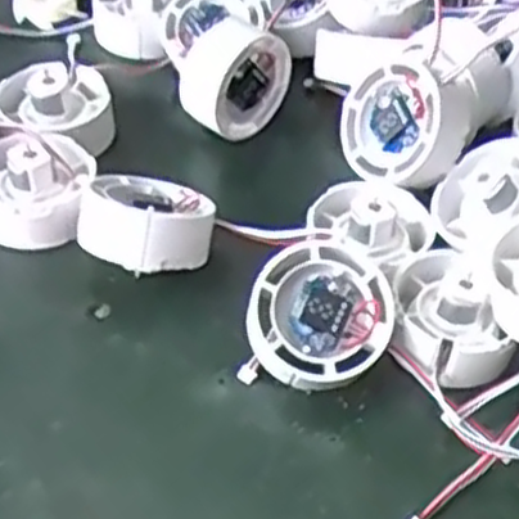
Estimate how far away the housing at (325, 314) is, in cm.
37.0
